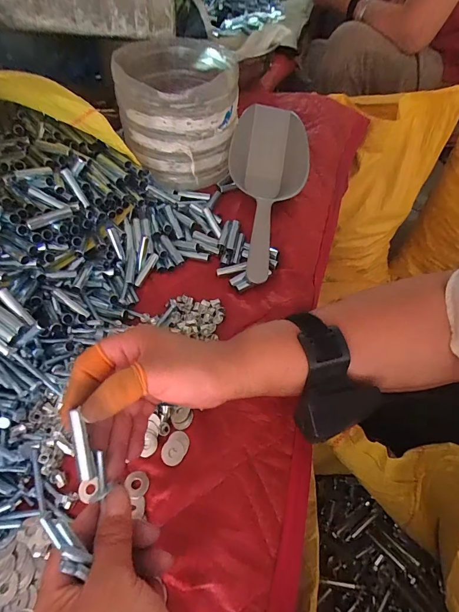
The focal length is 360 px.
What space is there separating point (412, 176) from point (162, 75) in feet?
1.802

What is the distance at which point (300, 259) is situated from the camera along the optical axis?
44.7 cm

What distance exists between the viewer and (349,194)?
2.479 ft

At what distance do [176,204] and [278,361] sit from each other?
293 mm

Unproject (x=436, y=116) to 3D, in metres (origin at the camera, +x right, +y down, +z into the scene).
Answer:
(0.388, -0.354, 0.669)

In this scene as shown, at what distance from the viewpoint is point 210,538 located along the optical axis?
0.907 feet

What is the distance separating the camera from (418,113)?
2.207 ft

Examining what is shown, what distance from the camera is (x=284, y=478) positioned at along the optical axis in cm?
31.1

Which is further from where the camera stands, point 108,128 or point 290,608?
point 108,128

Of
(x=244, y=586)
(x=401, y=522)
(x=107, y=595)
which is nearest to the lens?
(x=107, y=595)

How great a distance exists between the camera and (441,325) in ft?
1.006

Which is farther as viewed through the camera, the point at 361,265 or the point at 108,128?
the point at 361,265

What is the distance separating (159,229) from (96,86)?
439 mm

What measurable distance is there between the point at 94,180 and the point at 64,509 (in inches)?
13.96

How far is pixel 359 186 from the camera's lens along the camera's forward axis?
29.29 inches

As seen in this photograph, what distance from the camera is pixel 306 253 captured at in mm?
463

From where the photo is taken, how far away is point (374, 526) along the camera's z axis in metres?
0.434

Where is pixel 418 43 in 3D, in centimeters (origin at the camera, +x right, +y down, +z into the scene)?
(46.1, -64.1, 87.5)

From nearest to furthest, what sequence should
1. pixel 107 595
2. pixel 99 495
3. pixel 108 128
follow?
pixel 107 595, pixel 99 495, pixel 108 128

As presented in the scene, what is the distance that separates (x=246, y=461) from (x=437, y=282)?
233 millimetres

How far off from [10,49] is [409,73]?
86.0 centimetres

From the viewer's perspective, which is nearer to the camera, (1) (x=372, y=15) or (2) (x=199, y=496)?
(2) (x=199, y=496)

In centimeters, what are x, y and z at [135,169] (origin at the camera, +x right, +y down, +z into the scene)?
(-12.0, -17.3, 45.3)
